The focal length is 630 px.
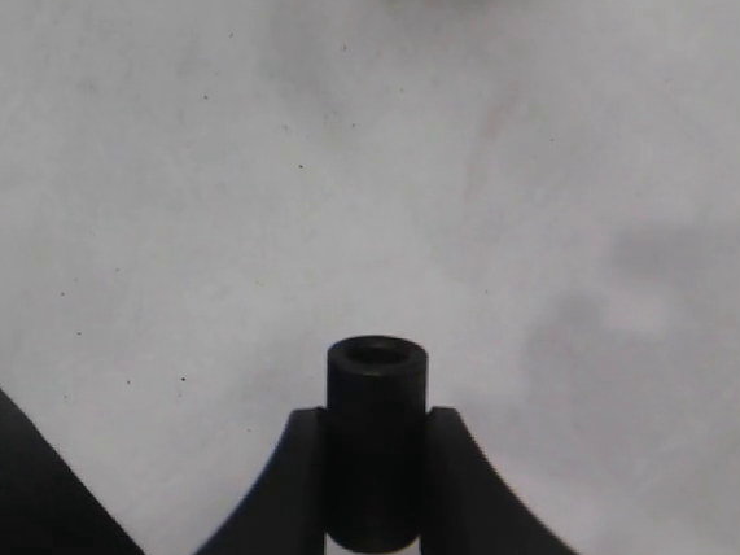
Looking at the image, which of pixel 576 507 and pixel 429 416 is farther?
pixel 576 507

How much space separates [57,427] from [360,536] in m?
0.219

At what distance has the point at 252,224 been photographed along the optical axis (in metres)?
0.282

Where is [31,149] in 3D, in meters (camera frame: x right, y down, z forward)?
(-0.149, -0.056, 0.280)

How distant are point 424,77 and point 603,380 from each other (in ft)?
0.512

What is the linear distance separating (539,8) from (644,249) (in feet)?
0.384

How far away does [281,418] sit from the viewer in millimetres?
282

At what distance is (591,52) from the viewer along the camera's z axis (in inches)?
11.18

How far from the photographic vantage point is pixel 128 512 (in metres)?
0.280

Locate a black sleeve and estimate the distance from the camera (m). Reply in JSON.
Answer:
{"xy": [376, 379], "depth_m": 0.103}

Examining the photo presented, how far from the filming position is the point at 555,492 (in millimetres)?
284

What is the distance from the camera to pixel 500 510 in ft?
0.274

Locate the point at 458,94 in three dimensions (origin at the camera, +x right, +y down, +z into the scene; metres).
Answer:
(0.039, -0.082, 0.283)

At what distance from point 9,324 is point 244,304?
0.333ft

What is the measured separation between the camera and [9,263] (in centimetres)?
28.0

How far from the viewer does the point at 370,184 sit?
28.3 cm

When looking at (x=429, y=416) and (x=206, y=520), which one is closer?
(x=429, y=416)
